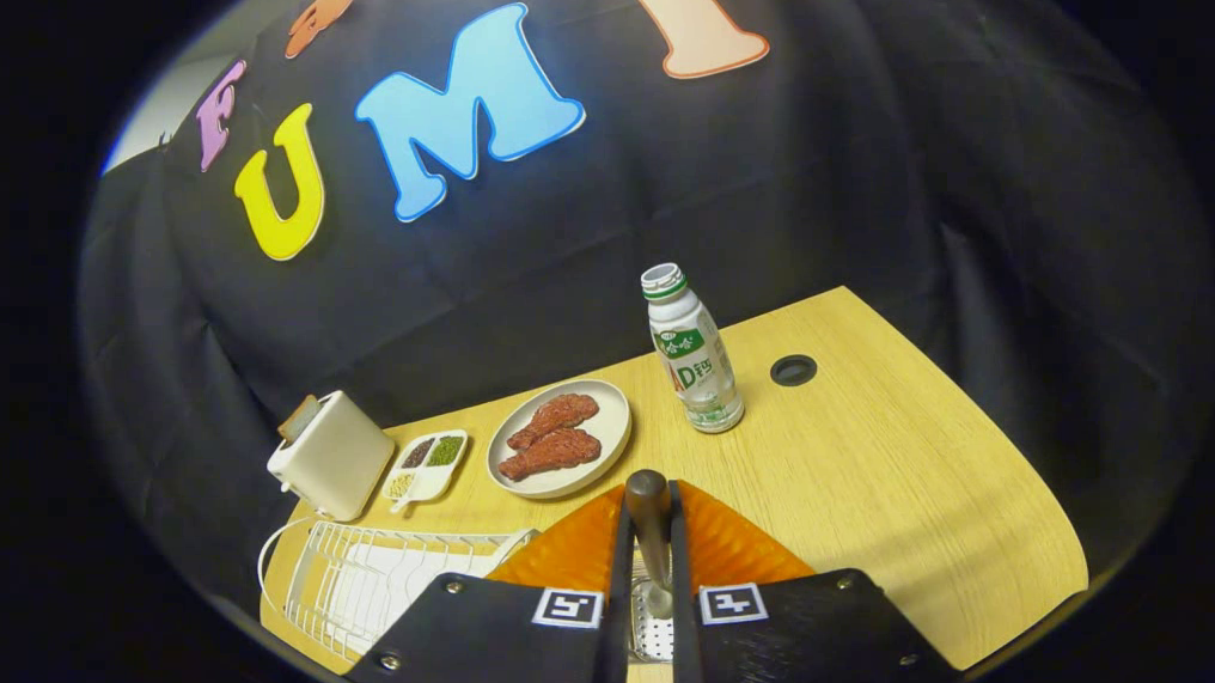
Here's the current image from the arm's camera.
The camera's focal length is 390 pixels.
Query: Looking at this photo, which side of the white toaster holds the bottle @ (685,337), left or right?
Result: Right.
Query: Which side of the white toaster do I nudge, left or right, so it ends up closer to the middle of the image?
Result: Left.
